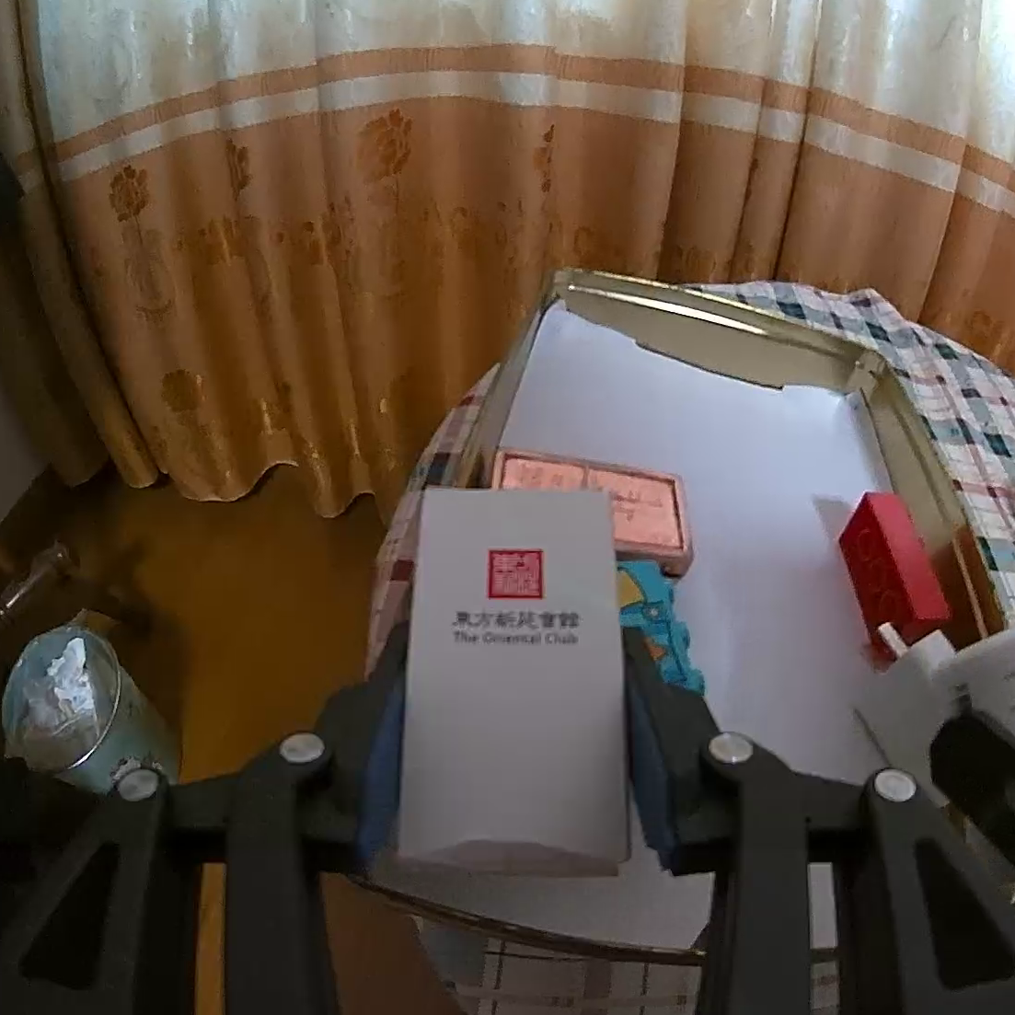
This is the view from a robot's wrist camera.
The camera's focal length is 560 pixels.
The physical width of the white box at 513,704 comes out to 3.9 cm.
